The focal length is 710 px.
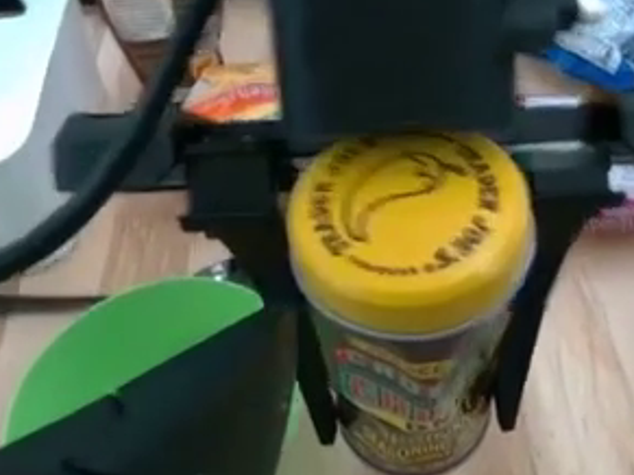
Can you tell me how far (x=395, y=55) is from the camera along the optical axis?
5.44 inches

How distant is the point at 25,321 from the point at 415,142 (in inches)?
12.17

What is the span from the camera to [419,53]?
0.450 ft

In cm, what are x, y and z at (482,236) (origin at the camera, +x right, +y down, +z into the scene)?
(3.2, 0.0, 13.5)

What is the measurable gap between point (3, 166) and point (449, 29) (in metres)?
0.29

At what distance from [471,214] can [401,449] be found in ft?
0.28

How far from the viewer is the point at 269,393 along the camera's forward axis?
0.10 meters

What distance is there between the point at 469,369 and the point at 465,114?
0.06 meters

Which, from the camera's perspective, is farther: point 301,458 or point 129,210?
point 129,210

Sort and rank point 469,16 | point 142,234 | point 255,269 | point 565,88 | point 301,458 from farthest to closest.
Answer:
point 565,88 → point 142,234 → point 301,458 → point 255,269 → point 469,16

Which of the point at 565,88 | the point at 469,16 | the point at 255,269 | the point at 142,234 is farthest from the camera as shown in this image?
the point at 565,88

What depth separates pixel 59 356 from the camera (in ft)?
1.09

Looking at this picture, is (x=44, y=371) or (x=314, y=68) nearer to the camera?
(x=314, y=68)

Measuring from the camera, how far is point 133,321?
13.73 inches

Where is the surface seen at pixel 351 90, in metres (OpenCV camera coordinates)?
(0.007, -0.029, 0.142)

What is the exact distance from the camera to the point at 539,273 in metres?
0.19

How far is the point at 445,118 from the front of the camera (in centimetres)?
14.2

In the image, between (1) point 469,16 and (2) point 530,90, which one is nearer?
(1) point 469,16

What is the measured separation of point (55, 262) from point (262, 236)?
26.5 centimetres

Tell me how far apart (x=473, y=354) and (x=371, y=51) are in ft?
0.23

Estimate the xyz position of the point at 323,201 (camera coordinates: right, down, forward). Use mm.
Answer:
(2, -7, 147)

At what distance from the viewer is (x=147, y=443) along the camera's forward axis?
68 millimetres

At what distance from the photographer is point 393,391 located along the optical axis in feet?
0.54
